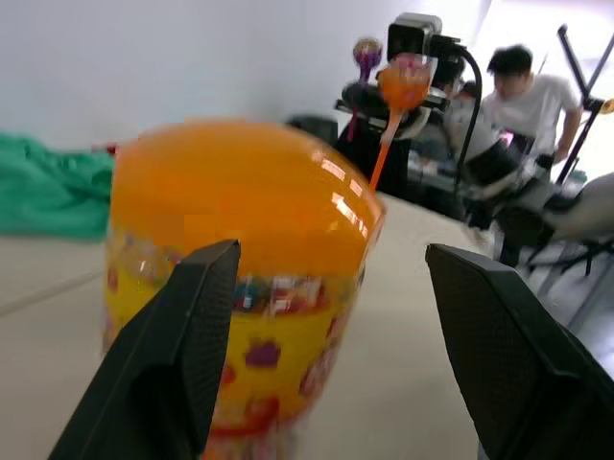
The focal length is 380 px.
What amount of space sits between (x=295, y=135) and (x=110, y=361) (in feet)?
0.53

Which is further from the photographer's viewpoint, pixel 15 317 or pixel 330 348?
pixel 15 317

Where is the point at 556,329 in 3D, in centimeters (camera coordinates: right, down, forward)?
(4.2, 1.6, 6.2)

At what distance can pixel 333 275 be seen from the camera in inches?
6.25

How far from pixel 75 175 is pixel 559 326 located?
0.57 metres

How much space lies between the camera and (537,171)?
0.40 meters

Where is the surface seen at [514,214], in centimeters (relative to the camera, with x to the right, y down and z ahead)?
(21.9, -2.0, 39.1)

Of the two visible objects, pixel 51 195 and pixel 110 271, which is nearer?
pixel 110 271

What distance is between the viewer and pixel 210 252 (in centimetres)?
8.8

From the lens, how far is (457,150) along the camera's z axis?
15.54 inches

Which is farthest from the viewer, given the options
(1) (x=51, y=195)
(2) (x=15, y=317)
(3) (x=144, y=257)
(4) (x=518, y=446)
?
(1) (x=51, y=195)

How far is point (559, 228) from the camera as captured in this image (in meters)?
0.38

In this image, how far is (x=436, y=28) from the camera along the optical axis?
0.35m

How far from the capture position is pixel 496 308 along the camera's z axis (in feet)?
0.23

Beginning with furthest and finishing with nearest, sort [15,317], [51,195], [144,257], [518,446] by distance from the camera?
[51,195]
[15,317]
[144,257]
[518,446]

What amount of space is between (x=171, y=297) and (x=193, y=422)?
0.071 ft

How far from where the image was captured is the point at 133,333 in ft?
0.20

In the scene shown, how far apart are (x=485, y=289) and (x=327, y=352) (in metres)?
0.12

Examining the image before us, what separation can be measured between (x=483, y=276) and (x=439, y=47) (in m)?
0.34

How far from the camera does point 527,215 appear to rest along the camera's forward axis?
386 millimetres

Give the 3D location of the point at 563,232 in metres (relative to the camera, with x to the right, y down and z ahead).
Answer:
(0.261, -0.001, 0.376)

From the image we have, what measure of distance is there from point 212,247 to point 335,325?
3.75 inches

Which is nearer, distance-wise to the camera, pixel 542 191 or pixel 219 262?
pixel 219 262
